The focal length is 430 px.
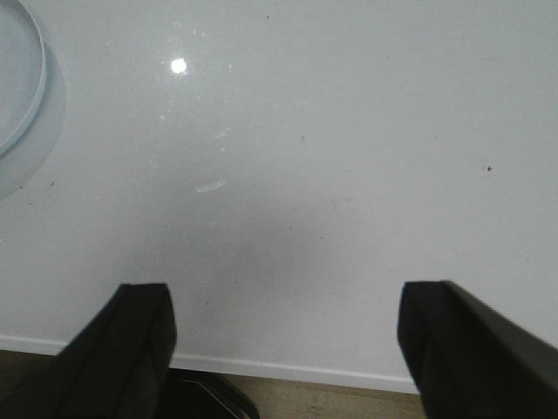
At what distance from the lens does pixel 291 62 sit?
367mm

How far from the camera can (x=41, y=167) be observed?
339 millimetres

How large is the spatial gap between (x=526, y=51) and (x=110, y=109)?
35.7 cm

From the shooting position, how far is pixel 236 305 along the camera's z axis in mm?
315

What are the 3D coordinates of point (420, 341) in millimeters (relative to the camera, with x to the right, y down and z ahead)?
(32, 31, 95)

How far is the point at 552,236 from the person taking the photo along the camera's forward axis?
0.334 metres

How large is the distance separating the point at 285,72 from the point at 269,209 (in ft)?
0.391

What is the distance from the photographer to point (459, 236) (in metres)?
0.332

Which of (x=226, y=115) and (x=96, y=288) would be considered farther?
(x=226, y=115)

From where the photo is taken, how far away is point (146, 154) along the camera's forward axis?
34.4 cm

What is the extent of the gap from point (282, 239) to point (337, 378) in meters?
0.105

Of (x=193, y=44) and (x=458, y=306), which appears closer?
(x=458, y=306)

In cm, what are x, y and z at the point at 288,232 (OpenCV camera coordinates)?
(0.9, 2.6, 33.0)

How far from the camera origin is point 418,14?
38.2 centimetres

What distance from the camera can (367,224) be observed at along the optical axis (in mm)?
333

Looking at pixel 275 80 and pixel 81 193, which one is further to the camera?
pixel 275 80

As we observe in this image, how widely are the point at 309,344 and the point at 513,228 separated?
18.1cm

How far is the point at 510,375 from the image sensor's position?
2.90 inches

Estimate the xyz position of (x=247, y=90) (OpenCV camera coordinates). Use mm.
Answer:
(-24, -91, 360)

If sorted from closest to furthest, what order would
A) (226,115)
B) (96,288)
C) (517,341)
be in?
(517,341), (96,288), (226,115)

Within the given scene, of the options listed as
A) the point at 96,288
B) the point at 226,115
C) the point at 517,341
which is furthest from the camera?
the point at 226,115

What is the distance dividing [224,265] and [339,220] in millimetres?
95

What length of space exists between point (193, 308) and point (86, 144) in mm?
156
